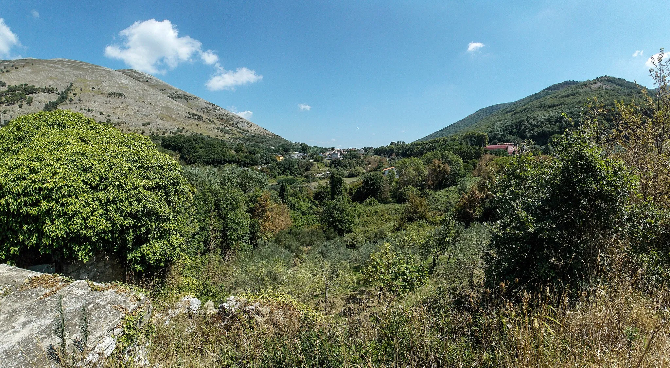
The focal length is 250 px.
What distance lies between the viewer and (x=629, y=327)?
2320mm

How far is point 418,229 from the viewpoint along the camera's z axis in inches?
918

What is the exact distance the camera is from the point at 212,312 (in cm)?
536

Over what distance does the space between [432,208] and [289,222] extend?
64.4 feet

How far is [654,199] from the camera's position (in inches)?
185

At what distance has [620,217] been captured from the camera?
362 centimetres

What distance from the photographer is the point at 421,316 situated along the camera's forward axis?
315 cm

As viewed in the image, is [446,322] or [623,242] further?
[623,242]

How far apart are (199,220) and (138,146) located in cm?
640

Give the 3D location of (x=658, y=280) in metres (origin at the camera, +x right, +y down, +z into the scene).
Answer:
(4.39, 1.31, 3.42)

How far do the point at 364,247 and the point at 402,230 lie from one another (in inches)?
134

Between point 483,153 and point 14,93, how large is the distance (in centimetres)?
10284

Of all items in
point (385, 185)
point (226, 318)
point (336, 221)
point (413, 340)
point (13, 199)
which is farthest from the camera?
point (385, 185)

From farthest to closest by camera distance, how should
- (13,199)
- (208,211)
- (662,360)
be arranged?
(208,211), (13,199), (662,360)

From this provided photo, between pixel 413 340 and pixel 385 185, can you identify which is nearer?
pixel 413 340

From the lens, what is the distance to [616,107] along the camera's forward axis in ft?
20.1

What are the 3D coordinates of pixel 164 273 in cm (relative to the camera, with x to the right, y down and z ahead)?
(-584, 305, 862)

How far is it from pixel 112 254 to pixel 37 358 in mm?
6370

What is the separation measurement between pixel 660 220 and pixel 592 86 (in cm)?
10535

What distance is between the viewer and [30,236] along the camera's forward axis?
241 inches

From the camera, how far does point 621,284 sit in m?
3.33

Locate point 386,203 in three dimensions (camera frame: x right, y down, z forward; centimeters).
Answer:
(812, 314, 4000)

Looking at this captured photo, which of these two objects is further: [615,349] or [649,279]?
[649,279]
